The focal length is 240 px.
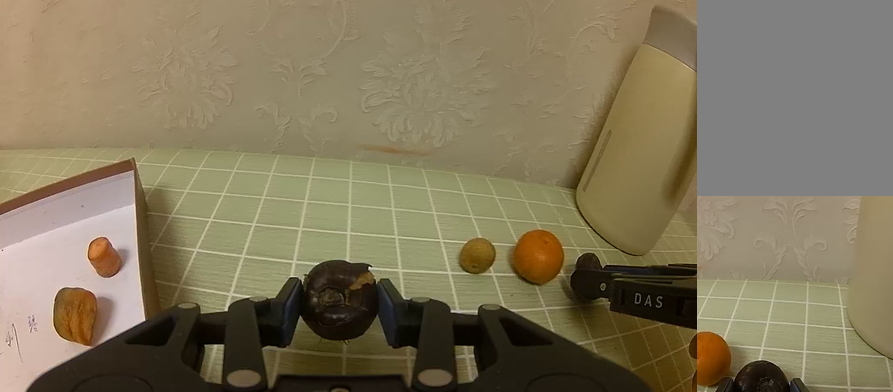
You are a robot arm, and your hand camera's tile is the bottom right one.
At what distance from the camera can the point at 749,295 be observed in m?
0.277

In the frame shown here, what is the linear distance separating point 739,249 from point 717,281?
50mm

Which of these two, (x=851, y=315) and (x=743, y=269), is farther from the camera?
(x=743, y=269)

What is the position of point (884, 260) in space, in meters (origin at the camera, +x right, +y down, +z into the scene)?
(0.067, -0.026, 0.174)

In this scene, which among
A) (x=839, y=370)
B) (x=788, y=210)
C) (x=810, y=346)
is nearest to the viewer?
(x=839, y=370)

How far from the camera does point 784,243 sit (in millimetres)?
300

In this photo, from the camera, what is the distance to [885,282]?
180mm

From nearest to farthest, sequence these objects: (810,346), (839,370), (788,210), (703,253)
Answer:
1. (839,370)
2. (810,346)
3. (788,210)
4. (703,253)

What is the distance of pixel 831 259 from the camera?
308mm

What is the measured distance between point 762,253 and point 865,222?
157 millimetres

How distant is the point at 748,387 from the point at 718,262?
0.752 ft

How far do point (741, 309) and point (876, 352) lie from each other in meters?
0.144

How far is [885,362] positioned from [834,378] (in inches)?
2.09

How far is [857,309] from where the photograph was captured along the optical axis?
0.223 meters

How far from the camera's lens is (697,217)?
283 millimetres

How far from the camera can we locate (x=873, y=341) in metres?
0.212

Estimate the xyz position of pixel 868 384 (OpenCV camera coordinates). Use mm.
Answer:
(62, 72, 186)

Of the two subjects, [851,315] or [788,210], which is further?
[788,210]

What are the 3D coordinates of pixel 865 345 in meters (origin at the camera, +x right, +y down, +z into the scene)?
(0.068, 0.047, 0.222)

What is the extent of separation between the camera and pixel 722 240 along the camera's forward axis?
30.1cm

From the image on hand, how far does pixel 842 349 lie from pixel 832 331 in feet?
0.081

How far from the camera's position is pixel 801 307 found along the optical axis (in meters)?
0.264

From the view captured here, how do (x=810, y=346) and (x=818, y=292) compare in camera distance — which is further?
(x=818, y=292)
